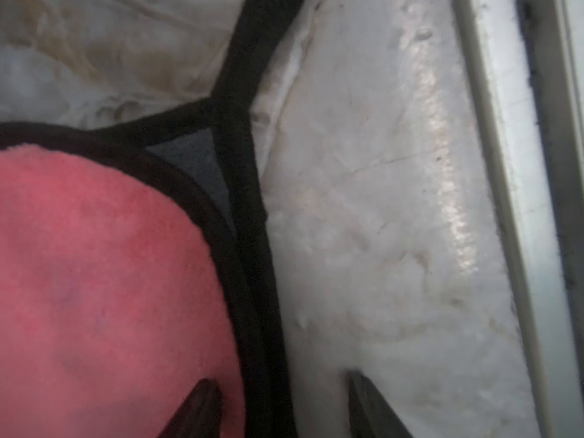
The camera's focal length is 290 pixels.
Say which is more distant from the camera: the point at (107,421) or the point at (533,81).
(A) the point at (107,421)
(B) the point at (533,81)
A
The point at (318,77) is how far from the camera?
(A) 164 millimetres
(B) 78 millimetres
B
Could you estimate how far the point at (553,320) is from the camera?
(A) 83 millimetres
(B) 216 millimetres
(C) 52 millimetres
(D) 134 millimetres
A
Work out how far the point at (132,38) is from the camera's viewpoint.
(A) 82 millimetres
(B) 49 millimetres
A
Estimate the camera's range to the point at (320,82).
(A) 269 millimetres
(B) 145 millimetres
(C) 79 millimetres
C
